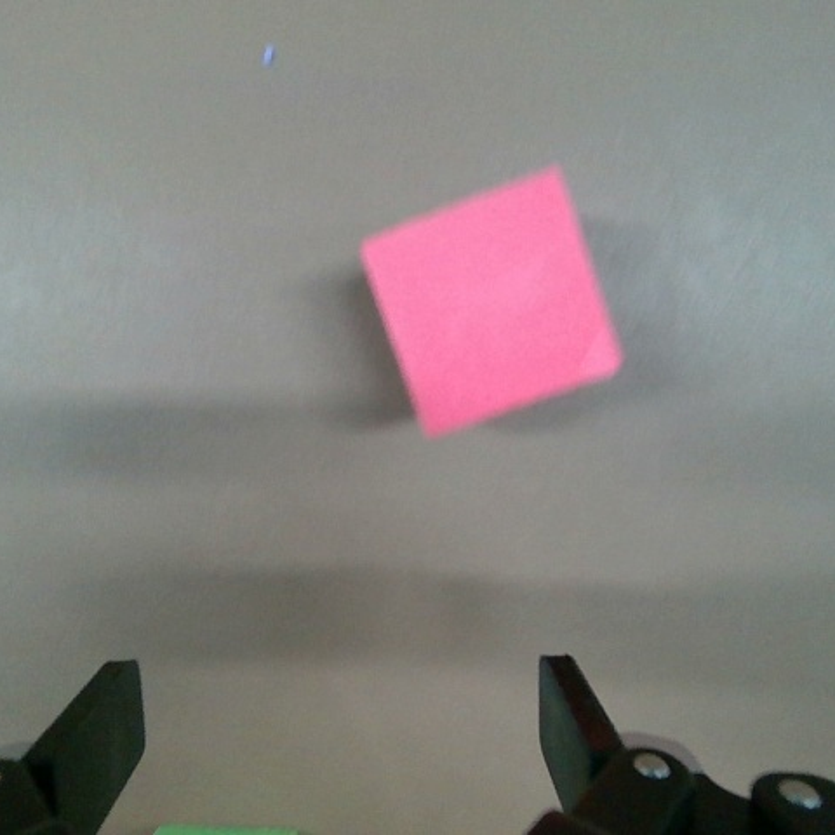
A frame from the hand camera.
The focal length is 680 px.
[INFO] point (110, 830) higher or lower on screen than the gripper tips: lower
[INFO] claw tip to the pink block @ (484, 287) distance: 10.9 cm
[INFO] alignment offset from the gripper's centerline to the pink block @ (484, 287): right 3.9 cm and up 9.4 cm
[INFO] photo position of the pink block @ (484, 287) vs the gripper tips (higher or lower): higher
